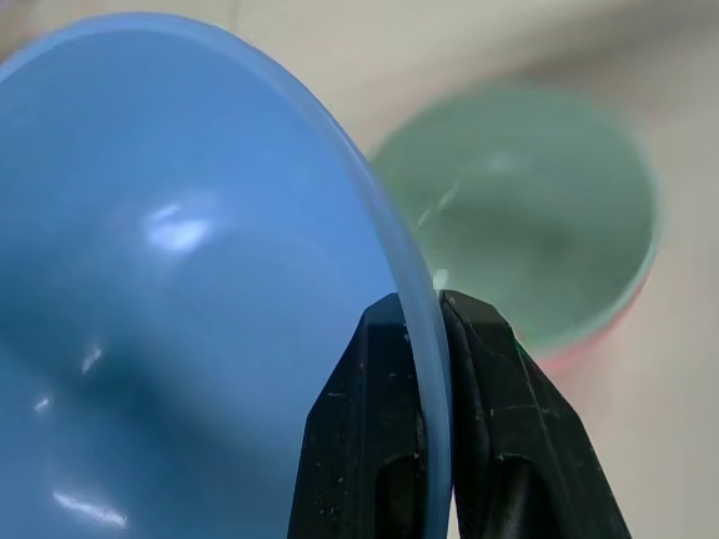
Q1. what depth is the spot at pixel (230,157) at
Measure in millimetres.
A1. 119 millimetres.

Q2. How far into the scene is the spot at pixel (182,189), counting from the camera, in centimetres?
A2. 13.4 centimetres.

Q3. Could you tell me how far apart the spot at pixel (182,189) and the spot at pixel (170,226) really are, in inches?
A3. 0.5 inches.

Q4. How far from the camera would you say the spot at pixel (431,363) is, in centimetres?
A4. 6.6 centimetres.

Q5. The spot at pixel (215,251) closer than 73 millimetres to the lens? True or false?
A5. False.

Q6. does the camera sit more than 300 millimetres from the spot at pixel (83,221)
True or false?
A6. False.

